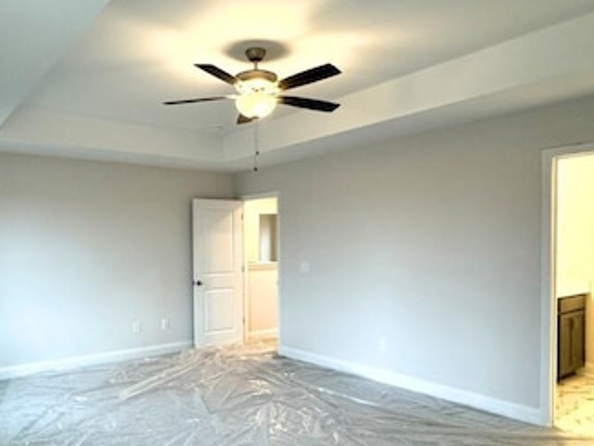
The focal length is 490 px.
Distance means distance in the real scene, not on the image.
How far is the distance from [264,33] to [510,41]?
5.24 feet

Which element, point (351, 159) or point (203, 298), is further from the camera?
point (203, 298)

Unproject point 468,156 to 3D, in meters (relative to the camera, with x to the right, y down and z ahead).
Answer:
(1.39, -0.54, 4.43)

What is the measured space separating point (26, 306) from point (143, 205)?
5.84 feet

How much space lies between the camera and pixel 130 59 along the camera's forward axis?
3.34 meters

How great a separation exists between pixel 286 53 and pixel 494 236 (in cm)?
225

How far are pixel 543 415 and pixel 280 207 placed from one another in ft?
11.2

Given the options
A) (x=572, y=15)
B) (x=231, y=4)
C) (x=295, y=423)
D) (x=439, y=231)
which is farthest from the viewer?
(x=439, y=231)

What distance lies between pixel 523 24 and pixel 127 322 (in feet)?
15.7

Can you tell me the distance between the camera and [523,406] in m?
4.03

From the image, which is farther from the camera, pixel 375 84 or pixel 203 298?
pixel 203 298

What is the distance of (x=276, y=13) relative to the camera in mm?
2823

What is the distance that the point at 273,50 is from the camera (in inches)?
131

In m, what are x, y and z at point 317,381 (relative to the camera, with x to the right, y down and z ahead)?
(0.17, 1.59, 4.93)

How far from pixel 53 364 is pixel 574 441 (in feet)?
15.6

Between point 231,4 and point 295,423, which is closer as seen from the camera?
point 231,4

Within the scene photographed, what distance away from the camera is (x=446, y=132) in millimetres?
4579

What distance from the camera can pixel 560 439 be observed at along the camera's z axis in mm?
3619

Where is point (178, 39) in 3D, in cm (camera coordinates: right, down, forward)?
(-76, -113, 305)

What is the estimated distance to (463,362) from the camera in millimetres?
4410

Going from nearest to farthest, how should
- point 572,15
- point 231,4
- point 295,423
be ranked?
point 231,4
point 572,15
point 295,423

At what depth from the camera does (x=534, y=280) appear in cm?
404

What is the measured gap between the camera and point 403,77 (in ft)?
13.4
